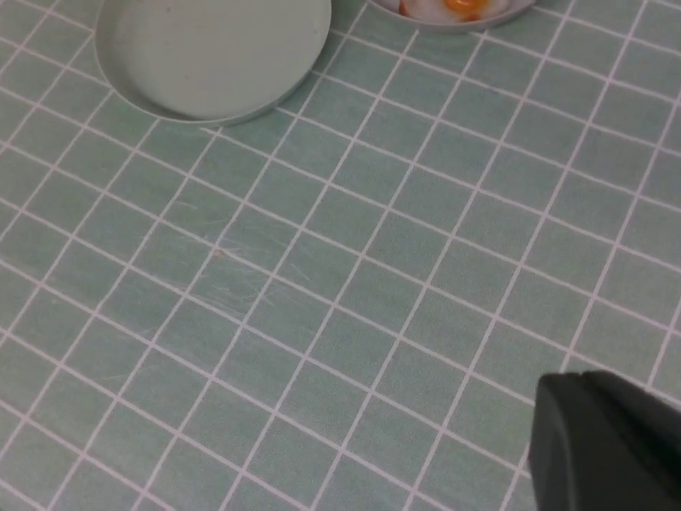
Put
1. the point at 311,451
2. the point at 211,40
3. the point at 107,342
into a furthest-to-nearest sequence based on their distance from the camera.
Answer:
the point at 211,40, the point at 107,342, the point at 311,451

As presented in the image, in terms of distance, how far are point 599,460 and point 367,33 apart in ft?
1.549

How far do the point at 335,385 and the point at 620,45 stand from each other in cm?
32.9

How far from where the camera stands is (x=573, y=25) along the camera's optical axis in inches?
19.68

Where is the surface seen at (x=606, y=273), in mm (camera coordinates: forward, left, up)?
(424, -173, -12)

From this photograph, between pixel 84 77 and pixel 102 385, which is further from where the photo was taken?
pixel 84 77

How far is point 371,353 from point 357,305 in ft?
0.112

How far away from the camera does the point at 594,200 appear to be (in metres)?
0.444

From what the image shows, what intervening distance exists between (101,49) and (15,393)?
272mm

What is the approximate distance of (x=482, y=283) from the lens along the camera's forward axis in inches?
16.88

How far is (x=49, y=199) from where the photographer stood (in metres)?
0.481

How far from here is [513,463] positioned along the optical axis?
1.263 ft

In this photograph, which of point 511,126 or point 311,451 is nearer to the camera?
point 311,451

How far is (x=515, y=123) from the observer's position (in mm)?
472

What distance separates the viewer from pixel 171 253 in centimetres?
45.6

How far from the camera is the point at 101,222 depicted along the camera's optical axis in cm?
47.0

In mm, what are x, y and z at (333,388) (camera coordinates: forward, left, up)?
(410, 4, -85)

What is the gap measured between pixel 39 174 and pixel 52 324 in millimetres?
124

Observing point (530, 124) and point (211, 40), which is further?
point (211, 40)

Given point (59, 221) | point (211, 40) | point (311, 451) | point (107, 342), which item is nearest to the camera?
point (311, 451)

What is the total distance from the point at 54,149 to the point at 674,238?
452mm

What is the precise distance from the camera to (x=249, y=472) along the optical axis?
1.297 feet

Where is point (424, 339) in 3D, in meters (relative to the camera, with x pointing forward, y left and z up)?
(0.418, -0.054, -0.055)
